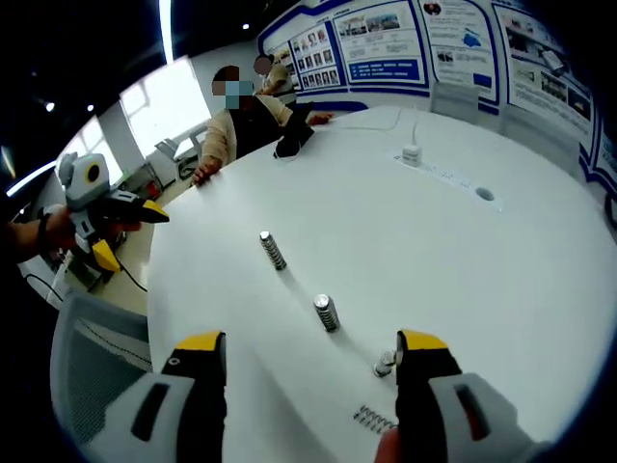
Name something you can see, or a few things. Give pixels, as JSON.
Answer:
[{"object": "loose spring", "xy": [375, 420]}]

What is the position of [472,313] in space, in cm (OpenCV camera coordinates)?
(16.8, 7.7, 15.2)

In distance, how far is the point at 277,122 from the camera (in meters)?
0.852

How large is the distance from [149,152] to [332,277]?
4586mm

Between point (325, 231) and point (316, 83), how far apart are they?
10.994 ft

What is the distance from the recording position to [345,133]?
23.20 inches

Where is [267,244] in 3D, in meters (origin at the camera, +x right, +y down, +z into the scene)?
(-0.050, 0.006, 0.223)

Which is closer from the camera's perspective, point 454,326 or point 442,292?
point 454,326

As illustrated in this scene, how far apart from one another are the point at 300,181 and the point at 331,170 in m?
0.072

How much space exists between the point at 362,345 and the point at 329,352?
0.032 m

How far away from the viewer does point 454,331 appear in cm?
14.7

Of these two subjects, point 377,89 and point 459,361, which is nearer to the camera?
point 459,361

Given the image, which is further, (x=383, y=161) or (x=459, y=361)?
(x=383, y=161)

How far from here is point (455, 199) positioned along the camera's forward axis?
0.272m

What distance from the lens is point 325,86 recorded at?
246.2 centimetres

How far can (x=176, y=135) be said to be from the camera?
3.048m

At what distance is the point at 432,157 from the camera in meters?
0.382

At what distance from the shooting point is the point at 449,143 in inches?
16.90
